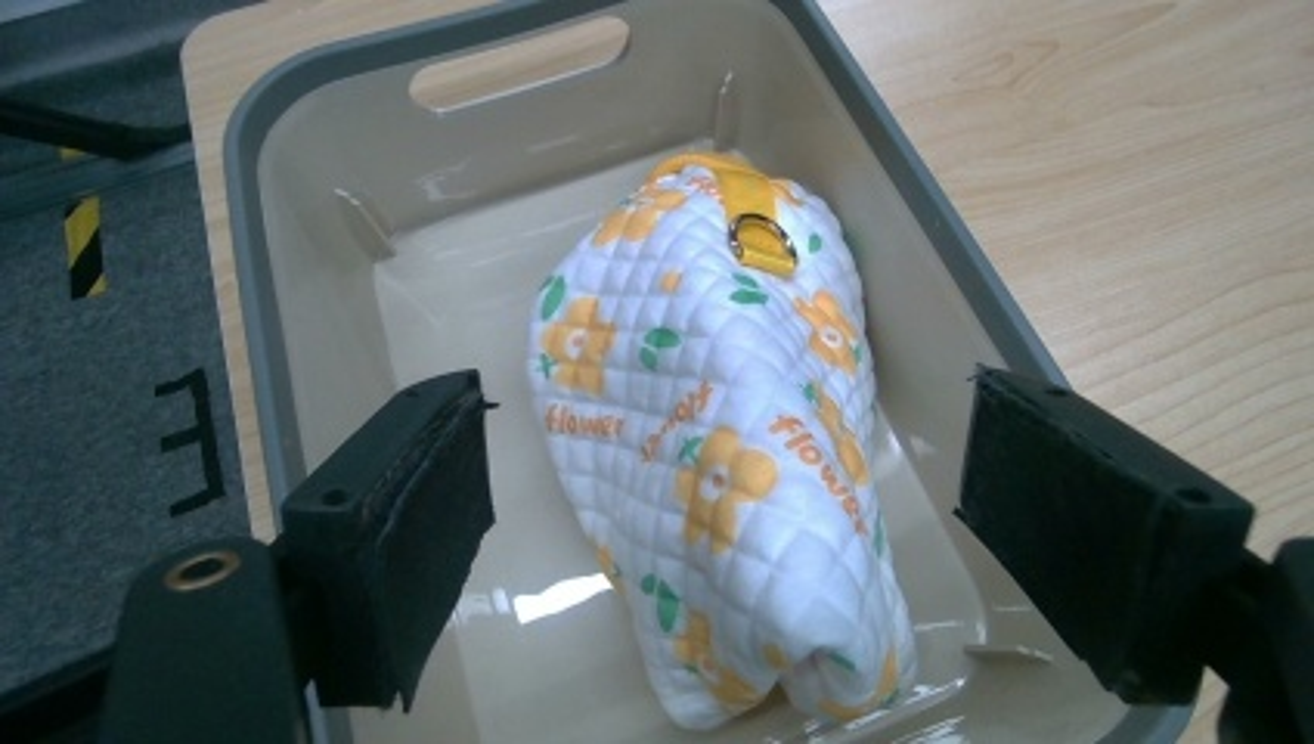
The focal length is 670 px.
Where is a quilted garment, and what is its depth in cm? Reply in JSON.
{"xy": [705, 379], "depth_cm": 16.9}
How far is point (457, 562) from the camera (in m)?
0.086
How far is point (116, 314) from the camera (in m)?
0.958
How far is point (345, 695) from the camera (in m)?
0.069
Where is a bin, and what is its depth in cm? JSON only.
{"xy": [423, 184], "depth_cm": 27.3}
